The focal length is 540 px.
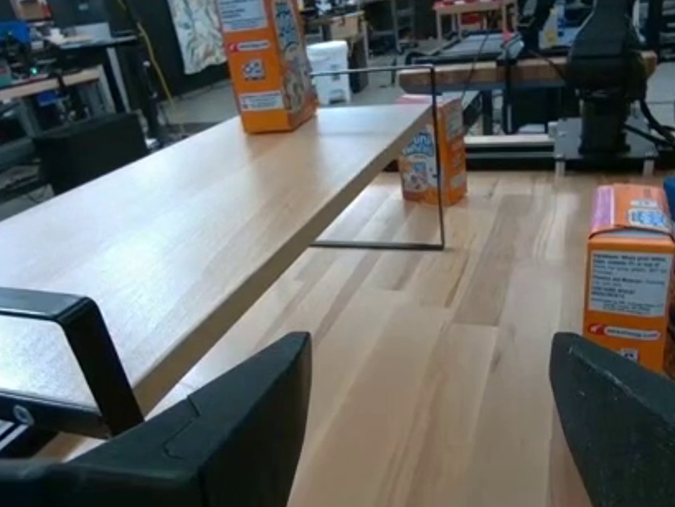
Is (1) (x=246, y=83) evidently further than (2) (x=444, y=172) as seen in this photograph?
No

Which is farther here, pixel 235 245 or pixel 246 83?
pixel 246 83

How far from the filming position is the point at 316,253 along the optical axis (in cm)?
58.1

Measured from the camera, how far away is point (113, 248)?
269 millimetres

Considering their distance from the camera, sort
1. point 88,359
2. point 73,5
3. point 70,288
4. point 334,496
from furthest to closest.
point 73,5 > point 334,496 > point 70,288 > point 88,359

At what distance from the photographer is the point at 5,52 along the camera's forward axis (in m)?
3.561

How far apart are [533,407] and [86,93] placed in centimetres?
398.4

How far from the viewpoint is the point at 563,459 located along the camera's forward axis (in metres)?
0.284

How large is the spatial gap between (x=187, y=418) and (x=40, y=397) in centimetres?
12.0

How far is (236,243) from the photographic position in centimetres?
25.3

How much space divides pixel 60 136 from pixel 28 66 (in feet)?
2.857

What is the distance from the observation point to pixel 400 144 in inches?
15.52

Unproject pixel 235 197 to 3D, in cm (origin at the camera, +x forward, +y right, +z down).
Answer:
(31.5, -5.8, -3.2)

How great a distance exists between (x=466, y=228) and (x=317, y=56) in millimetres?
5446

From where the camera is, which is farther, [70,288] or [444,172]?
[444,172]

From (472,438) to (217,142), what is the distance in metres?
0.297

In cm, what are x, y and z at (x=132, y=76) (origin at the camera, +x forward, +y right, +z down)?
(388.2, -141.3, -122.6)

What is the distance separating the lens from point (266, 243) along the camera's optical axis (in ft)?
0.816

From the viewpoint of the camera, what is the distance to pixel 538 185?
658mm

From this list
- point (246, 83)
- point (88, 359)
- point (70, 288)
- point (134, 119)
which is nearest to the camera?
point (88, 359)

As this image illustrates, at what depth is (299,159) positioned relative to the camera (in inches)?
14.57

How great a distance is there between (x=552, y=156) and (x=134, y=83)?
376.5cm

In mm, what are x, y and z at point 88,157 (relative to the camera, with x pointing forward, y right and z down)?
(3208, -1417, -546)
